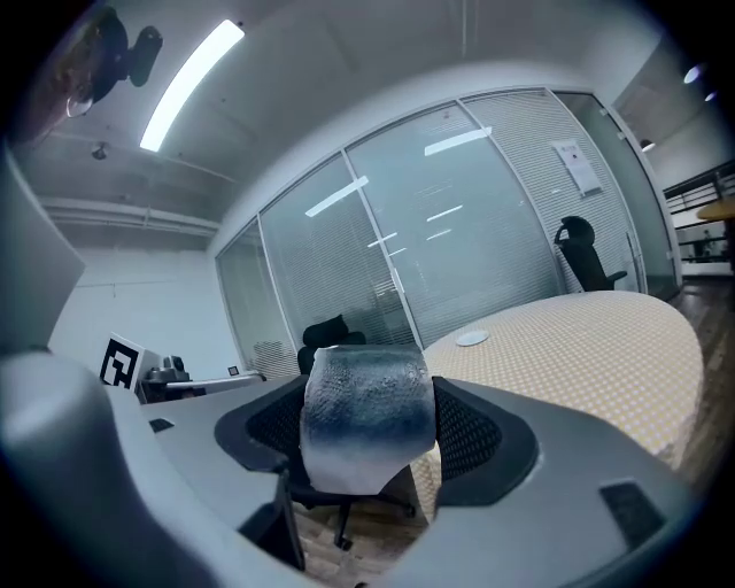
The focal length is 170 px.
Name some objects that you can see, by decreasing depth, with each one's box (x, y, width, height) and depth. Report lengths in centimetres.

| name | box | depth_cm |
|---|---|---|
| black office chair | [297, 315, 69, 61] | 110.1 |
| white round plate | [456, 330, 33, 17] | 70.8 |

